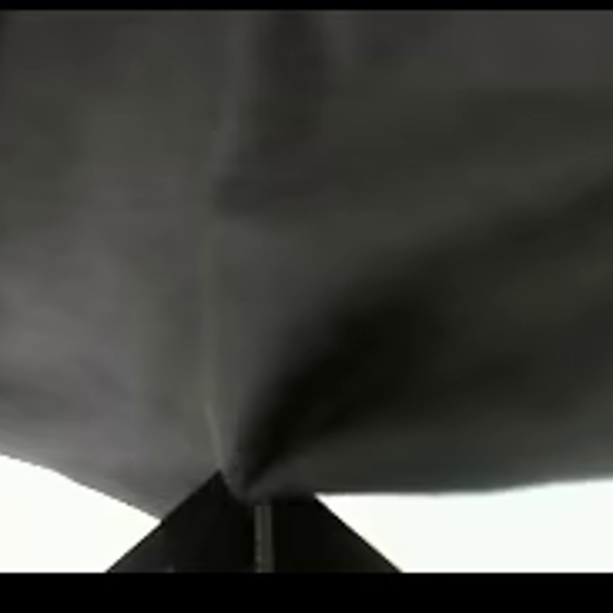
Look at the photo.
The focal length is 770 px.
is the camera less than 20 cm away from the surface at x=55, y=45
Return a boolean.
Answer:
True
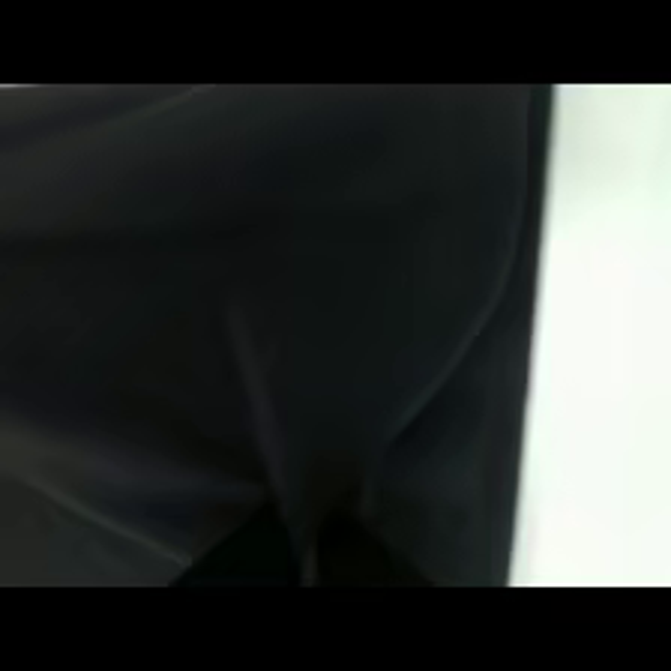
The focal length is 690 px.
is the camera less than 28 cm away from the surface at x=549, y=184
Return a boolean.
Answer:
True
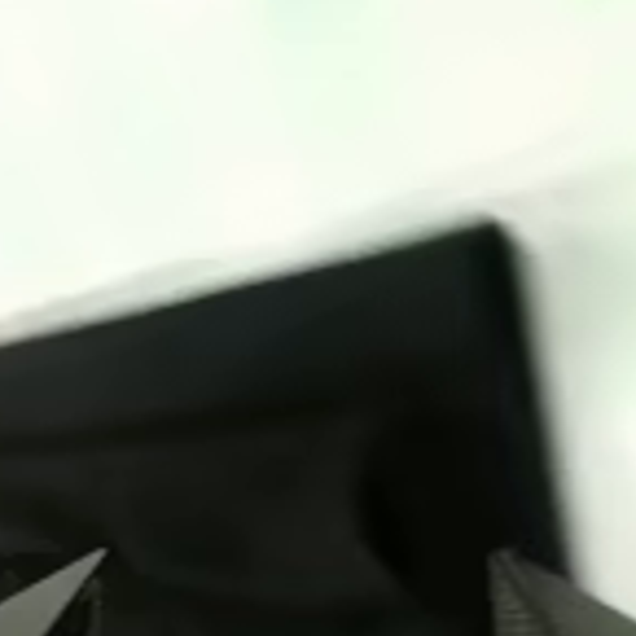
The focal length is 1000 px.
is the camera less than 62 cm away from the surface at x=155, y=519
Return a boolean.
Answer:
True
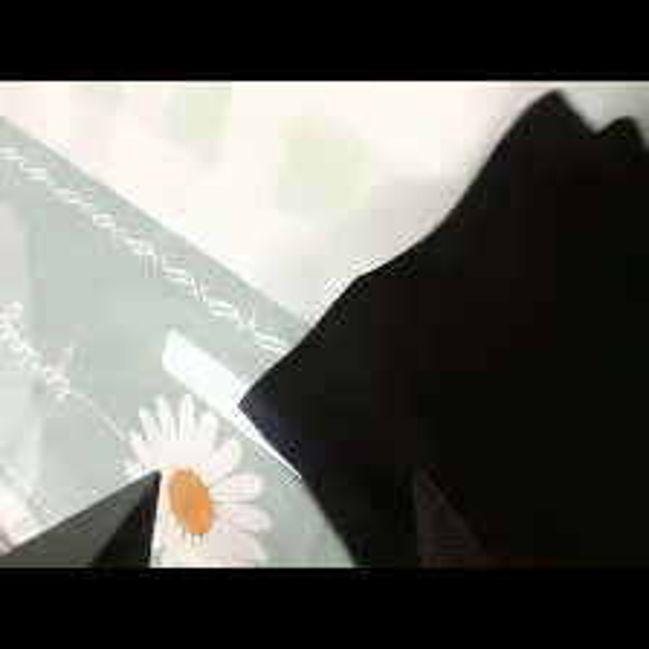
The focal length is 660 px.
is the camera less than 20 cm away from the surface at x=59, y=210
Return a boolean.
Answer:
False
